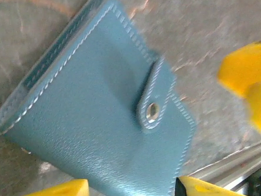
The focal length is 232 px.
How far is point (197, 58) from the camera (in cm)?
19.3
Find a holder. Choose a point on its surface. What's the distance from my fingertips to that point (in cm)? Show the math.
Where the fingertips would meet: at (131, 189), depth ~ 9.4 cm
Holder: at (96, 109), depth ~ 10.1 cm
Ahead = object depth - fingertip depth = 10.1 - 9.4 = 0.7 cm
Right of the fingertips ~ -1.5 cm
Down from the fingertips ~ -3.2 cm
Total distance = sqrt(ahead**2 + right**2 + down**2) = sqrt(0.7**2 + (-1.5)**2 + (-3.2)**2) = 3.6 cm
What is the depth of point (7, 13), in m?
0.088
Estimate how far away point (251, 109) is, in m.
0.097
